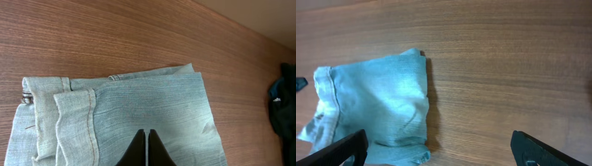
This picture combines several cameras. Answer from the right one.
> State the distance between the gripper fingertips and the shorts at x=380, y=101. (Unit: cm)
26 centimetres
